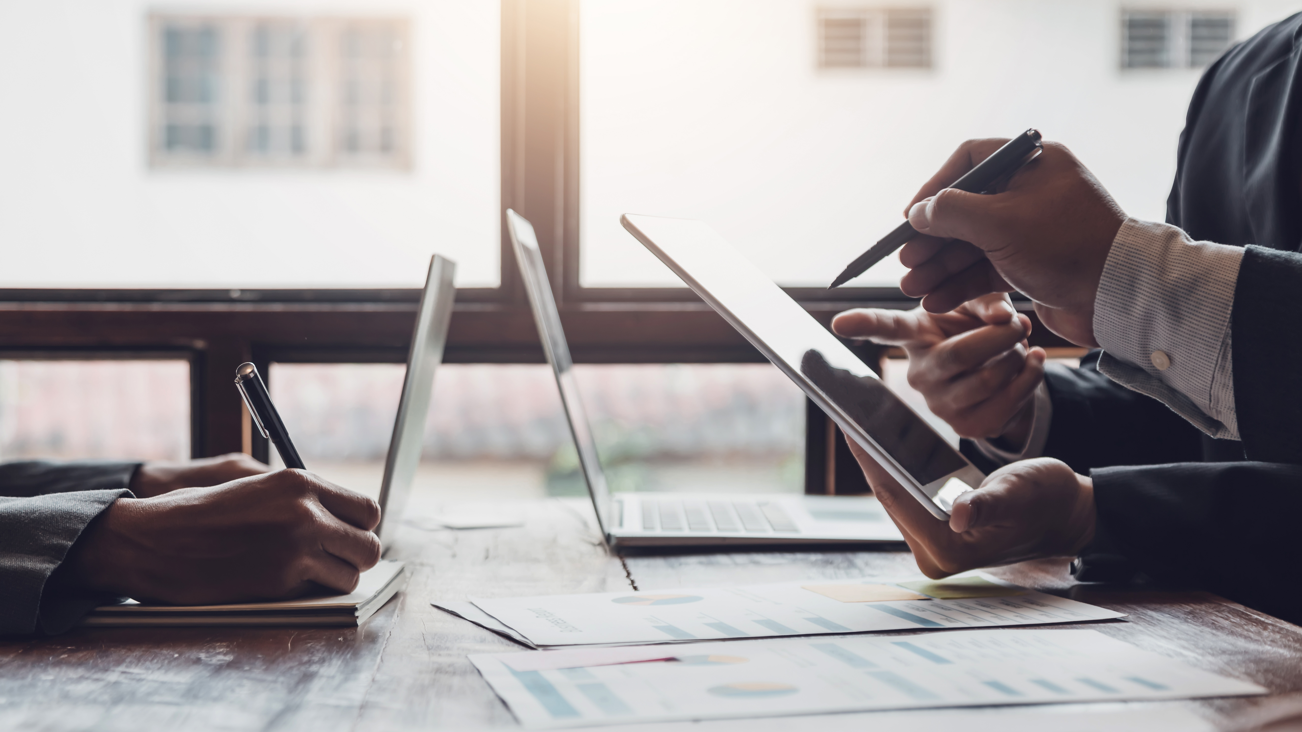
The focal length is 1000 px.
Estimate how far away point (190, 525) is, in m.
0.47
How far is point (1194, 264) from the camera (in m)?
0.47
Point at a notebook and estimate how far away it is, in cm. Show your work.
Pixel: (266, 611)
Endpoints: (83, 624), (401, 588)
Apparent size = sqrt((401 - 83)^2 + (624 - 588)^2) = 320 px
True size ≈ 14.6 cm
Distance from the camera = focal length * true size / apparent size = 1000 * 14.6 / 320 = 45.6 cm
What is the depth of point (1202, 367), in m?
0.47
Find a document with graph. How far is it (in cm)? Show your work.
Pixel: (774, 609)
Endpoints: (435, 603), (1117, 614)
Apparent size = sqrt((1117 - 435)^2 + (614 - 603)^2) = 682 px
True size ≈ 32.1 cm
Distance from the camera = focal length * true size / apparent size = 1000 * 32.1 / 682 = 47.1 cm
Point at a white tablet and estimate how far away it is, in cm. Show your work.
Pixel: (810, 359)
Endpoints: (628, 213), (961, 492)
Apparent size = sqrt((961 - 628)^2 + (492 - 213)^2) = 434 px
True size ≈ 22.3 cm
Distance from the camera = focal length * true size / apparent size = 1000 * 22.3 / 434 = 51.4 cm
